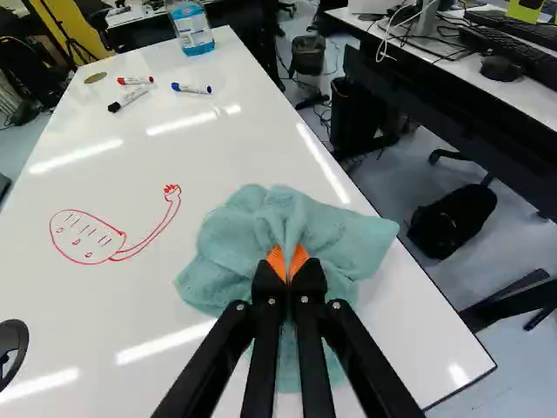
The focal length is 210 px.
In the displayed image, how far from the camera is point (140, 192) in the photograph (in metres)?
0.34

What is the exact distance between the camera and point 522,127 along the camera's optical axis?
391mm

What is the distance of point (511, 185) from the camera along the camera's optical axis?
469mm

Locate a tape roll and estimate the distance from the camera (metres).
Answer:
(95, 77), 0.651 metres

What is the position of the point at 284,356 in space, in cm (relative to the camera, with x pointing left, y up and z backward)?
(0.3, -11.2, -16.6)

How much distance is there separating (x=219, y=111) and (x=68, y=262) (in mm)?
383

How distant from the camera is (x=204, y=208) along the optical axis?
0.31m

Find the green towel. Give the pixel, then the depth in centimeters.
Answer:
(234,236), 20.4 centimeters

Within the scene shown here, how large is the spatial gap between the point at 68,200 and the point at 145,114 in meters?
0.26

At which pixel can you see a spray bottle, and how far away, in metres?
(191, 30), 0.622 metres

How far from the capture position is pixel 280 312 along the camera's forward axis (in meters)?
0.12

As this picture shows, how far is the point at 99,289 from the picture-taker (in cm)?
25.0

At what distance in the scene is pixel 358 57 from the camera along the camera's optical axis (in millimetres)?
793

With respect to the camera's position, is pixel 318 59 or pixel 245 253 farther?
pixel 318 59

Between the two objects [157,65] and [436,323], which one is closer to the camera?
[436,323]

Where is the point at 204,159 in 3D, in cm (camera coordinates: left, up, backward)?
(15.1, 10.5, -37.8)

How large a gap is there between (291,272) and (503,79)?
2.097ft

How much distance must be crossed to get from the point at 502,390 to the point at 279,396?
109.6 centimetres

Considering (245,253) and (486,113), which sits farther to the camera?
(486,113)

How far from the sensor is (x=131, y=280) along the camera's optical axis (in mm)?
254
